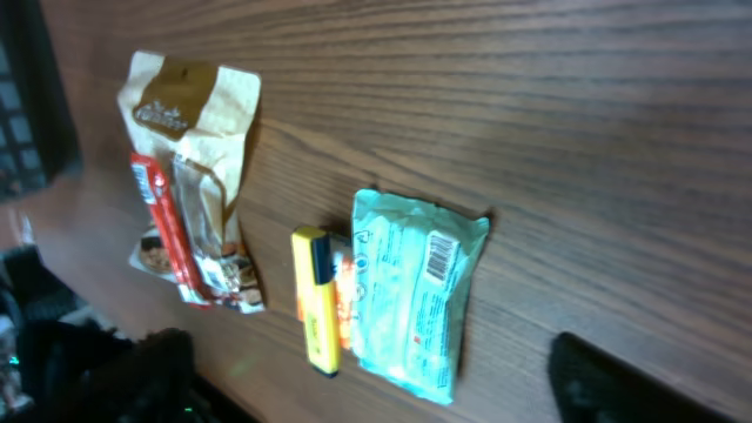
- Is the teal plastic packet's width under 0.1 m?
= Yes
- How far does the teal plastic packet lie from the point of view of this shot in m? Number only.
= 0.211
